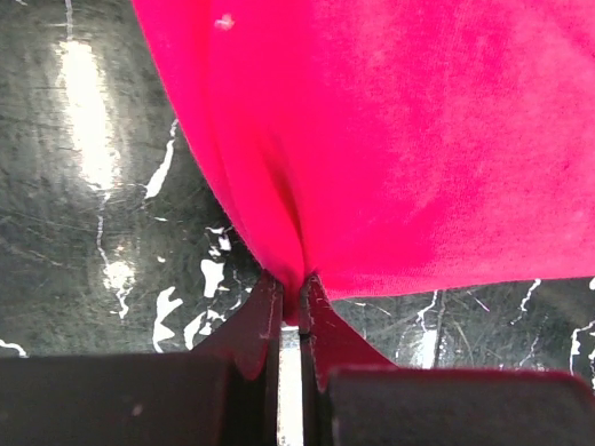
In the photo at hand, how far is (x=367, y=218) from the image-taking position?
0.133 metres

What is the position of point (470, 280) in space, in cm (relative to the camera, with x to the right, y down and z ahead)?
(5.9, 2.0, 15.1)

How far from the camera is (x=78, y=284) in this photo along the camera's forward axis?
0.473 ft

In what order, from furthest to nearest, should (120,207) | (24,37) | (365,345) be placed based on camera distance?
1. (120,207)
2. (24,37)
3. (365,345)

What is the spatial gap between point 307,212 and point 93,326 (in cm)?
8.5

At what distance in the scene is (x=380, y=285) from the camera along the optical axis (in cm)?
14.6

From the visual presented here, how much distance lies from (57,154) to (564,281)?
187mm

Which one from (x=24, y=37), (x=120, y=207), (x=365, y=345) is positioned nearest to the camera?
(x=365, y=345)

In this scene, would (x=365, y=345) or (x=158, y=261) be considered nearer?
(x=365, y=345)

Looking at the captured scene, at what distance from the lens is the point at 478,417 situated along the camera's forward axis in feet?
0.102

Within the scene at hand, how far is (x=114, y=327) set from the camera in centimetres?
15.2

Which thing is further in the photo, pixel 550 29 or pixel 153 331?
pixel 153 331

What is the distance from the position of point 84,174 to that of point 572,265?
0.161 metres

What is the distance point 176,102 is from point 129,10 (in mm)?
26

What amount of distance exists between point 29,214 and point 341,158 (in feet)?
0.310

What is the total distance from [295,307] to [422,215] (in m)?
0.047

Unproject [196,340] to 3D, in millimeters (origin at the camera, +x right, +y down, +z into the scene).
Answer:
(-20, 23, 88)

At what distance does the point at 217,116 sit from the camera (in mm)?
121

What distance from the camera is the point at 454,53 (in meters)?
0.120

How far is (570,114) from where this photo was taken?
0.425ft

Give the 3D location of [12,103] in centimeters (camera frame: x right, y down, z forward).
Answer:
(-7.8, -3.3, 12.1)

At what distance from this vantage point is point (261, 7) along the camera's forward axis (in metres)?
0.113
